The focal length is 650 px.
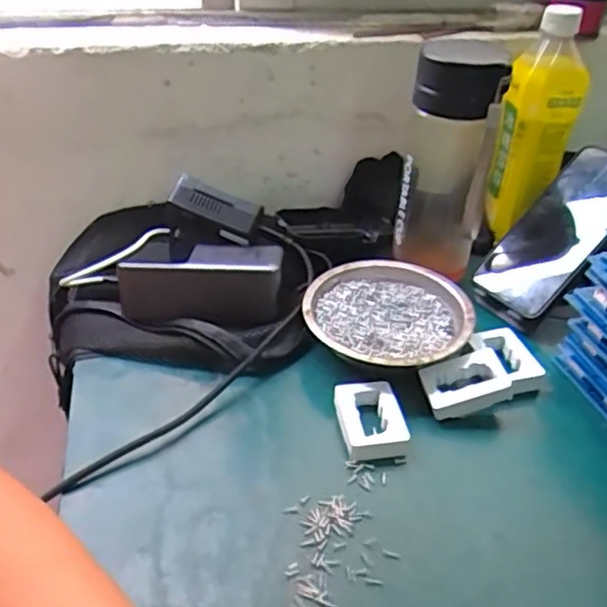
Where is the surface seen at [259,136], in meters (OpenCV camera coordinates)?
(-0.043, -0.163, 0.630)

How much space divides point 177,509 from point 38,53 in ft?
1.29

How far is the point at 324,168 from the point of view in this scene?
0.65 metres

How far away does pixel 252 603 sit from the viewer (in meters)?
0.35

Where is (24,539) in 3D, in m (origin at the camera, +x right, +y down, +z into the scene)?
(-0.130, 0.110, 0.302)

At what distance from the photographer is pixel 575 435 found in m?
0.46

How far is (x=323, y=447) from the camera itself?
1.441ft

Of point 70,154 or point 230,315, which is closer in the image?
point 230,315

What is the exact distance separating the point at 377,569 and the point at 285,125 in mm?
418

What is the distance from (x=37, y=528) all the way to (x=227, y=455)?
143 mm

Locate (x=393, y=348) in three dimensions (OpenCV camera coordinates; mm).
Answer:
(67, 34, 480)

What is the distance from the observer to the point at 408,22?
2.041 ft

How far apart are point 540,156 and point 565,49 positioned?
0.297 feet

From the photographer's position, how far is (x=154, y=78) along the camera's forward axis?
57.8 centimetres

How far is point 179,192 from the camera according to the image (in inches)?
21.63

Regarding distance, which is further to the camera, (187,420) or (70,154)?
(70,154)

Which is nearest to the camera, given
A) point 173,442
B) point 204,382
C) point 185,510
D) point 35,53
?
point 185,510

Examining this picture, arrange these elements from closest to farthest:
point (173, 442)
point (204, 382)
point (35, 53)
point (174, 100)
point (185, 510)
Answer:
point (185, 510), point (173, 442), point (204, 382), point (35, 53), point (174, 100)

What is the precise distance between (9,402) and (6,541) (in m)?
0.45

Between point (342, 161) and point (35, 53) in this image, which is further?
point (342, 161)

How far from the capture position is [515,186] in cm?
61.9

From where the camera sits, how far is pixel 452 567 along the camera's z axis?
14.32 inches

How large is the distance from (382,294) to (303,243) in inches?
3.40
